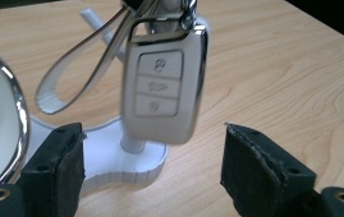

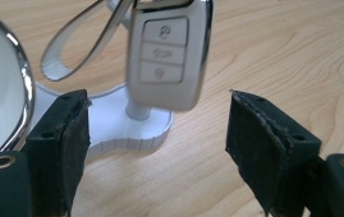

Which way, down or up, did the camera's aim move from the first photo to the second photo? down
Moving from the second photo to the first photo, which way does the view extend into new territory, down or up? up
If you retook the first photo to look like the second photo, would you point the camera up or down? down
